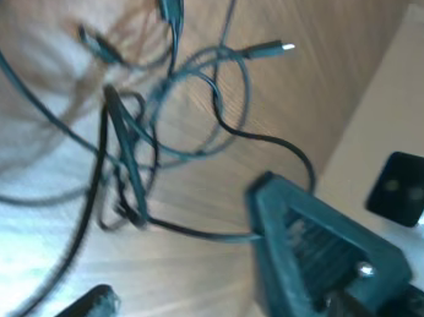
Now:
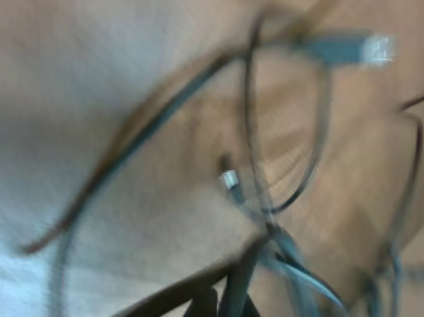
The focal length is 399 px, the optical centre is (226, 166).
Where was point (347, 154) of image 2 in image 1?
[211, 35]
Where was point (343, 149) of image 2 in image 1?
[204, 29]
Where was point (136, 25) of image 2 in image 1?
out of view
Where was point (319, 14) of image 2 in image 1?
out of view
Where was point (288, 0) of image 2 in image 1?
out of view
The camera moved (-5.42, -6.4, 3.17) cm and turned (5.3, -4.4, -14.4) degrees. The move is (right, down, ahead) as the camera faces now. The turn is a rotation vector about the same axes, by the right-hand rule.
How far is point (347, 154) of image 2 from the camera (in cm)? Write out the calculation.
Match in image 1: (211, 35)
Lens distortion: small
With the camera's turn undone = (211, 35) rotated by (-5.3, 4.4, 14.4) degrees = (269, 78)
Disparity in x = 269 - 347 = -78 px
Pixels from centre = 269 - 226 = 43 px
Depth = (focal length * move right - pixels from centre * move ahead) / disparity = (399 * (-5.42) - 43 * 3.17) / (-78) = (-2162.58 - 136.31) / (-78) = -2298.89 / (-78) = 29.5 cm
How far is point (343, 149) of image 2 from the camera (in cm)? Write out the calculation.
Match in image 1: (204, 29)
Lens distortion: small
With the camera's turn undone = (204, 29) rotated by (-5.3, 4.4, 14.4) degrees = (264, 71)
Disparity in x = 264 - 343 = -79 px
Pixels from centre = 264 - 226 = 38 px
Depth = (focal length * move right - pixels from centre * move ahead) / disparity = (399 * (-5.42) - 38 * 3.17) / (-79) = (-2162.58 - 120.46) / (-79) = -2283.04 / (-79) = 28.9 cm
